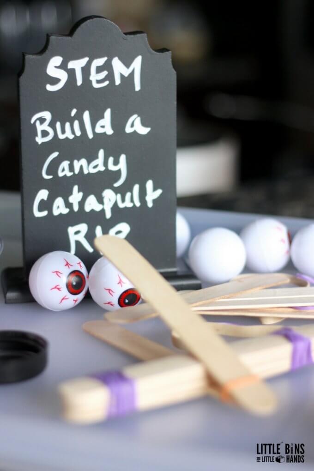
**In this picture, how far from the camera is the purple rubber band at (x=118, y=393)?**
Around 22.6 in

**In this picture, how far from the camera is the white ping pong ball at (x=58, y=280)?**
Around 28.0 in

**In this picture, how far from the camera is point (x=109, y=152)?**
Around 30.1 in

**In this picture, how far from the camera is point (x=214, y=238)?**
Around 30.7 in

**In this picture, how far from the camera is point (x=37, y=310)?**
Around 28.9 in

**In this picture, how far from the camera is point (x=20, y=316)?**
Around 28.4 in

